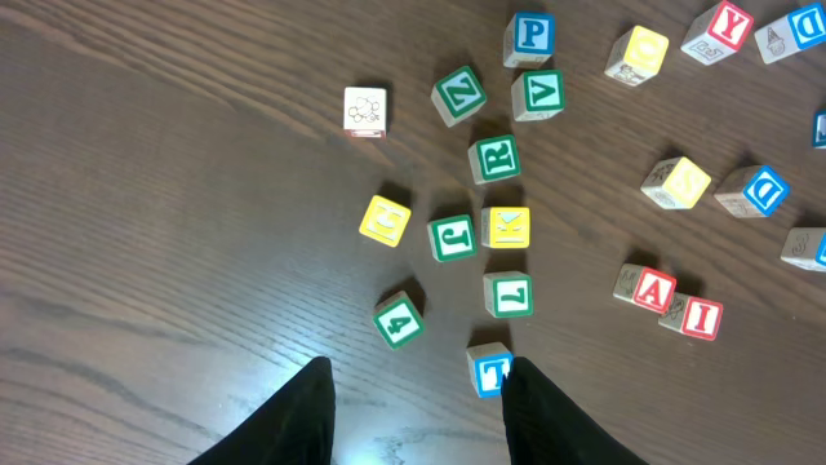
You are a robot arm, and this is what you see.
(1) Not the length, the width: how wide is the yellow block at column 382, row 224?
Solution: Maybe 0.030m.
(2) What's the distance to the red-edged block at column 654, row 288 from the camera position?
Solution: Looks like 0.323m.
